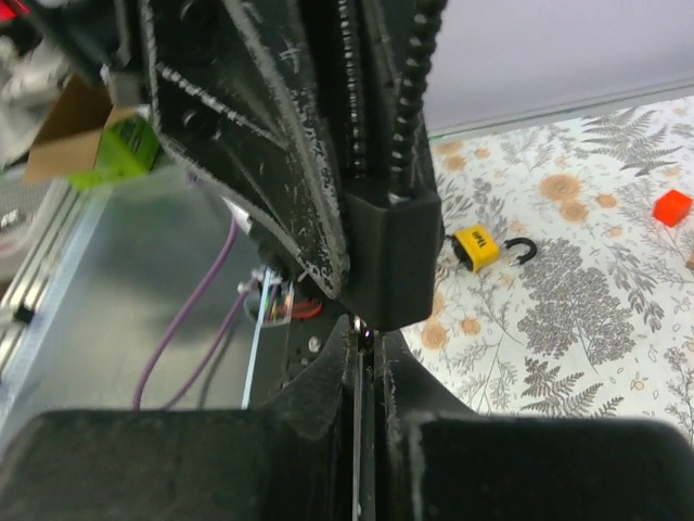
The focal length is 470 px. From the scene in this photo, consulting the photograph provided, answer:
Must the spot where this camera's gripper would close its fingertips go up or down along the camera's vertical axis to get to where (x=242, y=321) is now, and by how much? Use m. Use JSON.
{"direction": "down", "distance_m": 0.056}

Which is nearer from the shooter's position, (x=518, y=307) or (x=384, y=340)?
(x=384, y=340)

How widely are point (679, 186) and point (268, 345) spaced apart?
500 millimetres

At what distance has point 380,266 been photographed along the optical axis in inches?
4.07

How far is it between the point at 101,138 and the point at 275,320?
453 millimetres

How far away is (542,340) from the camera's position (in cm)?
45.4

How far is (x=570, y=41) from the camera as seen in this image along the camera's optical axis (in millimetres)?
623

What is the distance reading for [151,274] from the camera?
689mm

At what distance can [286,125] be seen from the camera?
0.343ft

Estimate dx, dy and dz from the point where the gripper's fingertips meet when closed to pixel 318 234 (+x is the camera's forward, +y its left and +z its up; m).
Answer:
(-0.041, 0.013, 0.026)

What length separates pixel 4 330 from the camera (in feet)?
2.32

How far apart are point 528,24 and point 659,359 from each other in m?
0.45

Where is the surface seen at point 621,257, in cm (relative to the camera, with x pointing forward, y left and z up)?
(47.7, -28.9, 0.3)

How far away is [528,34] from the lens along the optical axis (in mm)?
619

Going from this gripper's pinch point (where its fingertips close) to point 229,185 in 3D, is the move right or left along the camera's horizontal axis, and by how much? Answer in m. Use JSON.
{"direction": "left", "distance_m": 0.039}

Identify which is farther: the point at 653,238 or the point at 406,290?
the point at 653,238

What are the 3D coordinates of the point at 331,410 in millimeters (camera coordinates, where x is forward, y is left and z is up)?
(75, 2, -24)

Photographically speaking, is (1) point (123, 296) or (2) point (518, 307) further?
(1) point (123, 296)

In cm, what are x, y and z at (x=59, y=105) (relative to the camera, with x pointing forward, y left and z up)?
(85.5, 51.1, 27.5)

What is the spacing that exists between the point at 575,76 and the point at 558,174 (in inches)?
7.84

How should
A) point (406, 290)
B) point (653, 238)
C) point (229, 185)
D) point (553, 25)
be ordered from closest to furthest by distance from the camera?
point (406, 290) → point (229, 185) → point (653, 238) → point (553, 25)

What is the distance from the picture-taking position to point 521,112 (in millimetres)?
686

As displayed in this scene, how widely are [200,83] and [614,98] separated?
0.68m

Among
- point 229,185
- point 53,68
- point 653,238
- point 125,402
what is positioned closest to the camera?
point 229,185

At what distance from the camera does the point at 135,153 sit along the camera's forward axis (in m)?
0.81

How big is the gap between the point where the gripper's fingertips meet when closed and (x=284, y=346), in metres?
0.41

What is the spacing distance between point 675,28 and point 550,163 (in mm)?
256
